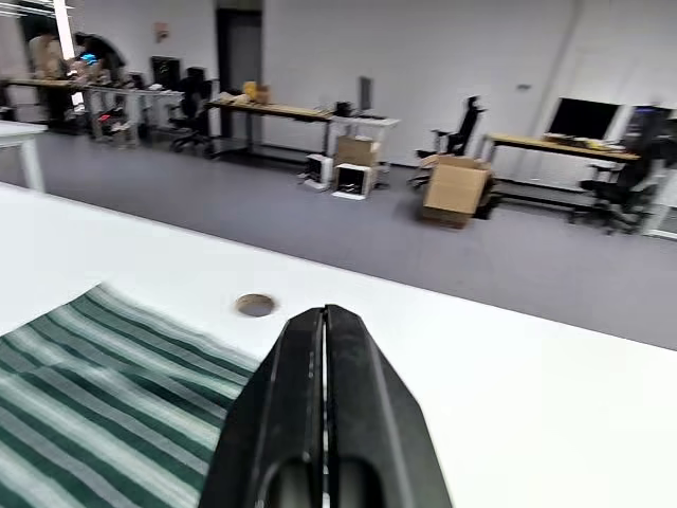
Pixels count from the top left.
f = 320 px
[request] Which one is more in the foreground, the point at (222, 322) or the point at (81, 489)?
[reply] the point at (81, 489)
[request] the point at (98, 237) vs the point at (133, 431), which is further away
[reply] the point at (98, 237)
[request] For the point at (202, 459) and the point at (602, 345), whose distance to the camera is larger?
[reply] the point at (602, 345)
[request] How far is the point at (98, 237) from the point at (348, 276)?
[reply] 35.6 centimetres
[request] What's the camera depth reading for the point at (348, 276)?
[reply] 43.0 centimetres
